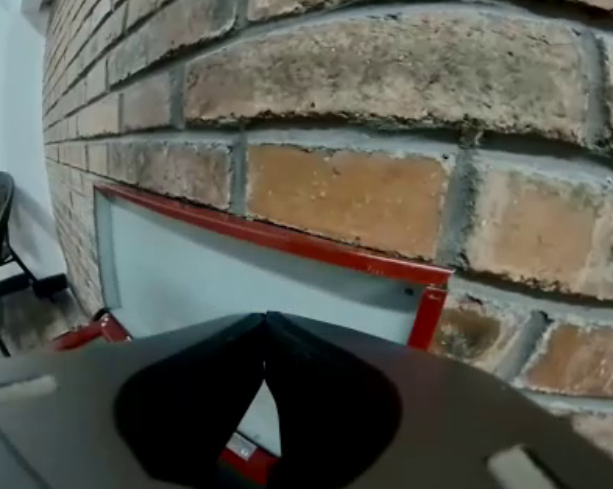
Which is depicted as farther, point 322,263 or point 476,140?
point 322,263

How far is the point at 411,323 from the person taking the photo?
12.0 centimetres

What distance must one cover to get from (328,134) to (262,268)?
0.091m

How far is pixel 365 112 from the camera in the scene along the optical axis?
95 millimetres

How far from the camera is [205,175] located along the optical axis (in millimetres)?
153

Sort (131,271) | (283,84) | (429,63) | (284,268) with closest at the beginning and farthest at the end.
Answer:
(429,63), (283,84), (284,268), (131,271)

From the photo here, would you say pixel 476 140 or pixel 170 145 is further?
pixel 170 145

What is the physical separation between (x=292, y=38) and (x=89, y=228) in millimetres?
531

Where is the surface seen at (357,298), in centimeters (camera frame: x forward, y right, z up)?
(12.7, 2.7, -2.9)

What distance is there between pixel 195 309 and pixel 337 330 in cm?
15.7

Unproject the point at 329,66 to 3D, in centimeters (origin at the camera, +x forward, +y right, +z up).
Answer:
(9.2, 1.4, 8.4)

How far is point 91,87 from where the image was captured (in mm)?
216

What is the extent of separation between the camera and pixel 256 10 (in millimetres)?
92

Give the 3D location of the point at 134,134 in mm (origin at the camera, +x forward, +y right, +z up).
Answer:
(185, -177, 109)

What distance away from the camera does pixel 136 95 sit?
0.542ft

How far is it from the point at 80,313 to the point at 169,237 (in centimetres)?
113.2

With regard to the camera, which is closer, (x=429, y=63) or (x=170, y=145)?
(x=429, y=63)

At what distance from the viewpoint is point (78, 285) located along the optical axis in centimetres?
70.7

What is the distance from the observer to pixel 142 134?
178mm

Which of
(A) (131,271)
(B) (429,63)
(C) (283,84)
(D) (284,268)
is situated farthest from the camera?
(A) (131,271)

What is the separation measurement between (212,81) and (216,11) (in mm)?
52

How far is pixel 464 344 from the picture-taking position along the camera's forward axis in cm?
11.2

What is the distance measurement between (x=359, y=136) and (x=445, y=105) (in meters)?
0.039
